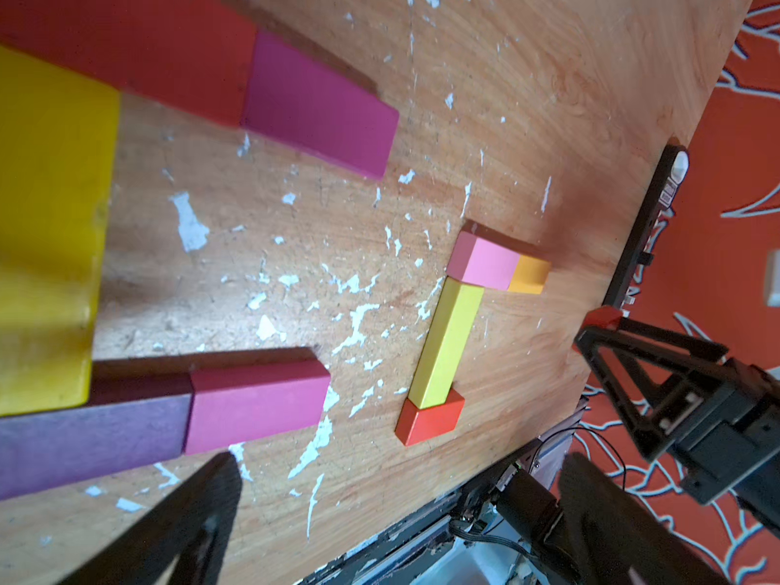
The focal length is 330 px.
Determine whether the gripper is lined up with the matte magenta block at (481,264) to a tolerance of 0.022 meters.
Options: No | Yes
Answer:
No
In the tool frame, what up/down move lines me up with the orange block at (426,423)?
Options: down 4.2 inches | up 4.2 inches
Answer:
down 4.2 inches
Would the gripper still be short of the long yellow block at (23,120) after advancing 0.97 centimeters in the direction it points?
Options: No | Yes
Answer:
Yes
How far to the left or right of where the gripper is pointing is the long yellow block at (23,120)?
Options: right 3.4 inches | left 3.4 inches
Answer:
left 3.4 inches
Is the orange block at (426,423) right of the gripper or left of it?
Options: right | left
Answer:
right
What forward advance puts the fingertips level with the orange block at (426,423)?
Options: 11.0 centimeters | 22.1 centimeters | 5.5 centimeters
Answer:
11.0 centimeters
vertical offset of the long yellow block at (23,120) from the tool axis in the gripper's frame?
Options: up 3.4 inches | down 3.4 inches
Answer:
up 3.4 inches
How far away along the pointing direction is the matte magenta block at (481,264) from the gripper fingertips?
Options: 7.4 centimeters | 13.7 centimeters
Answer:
13.7 centimeters
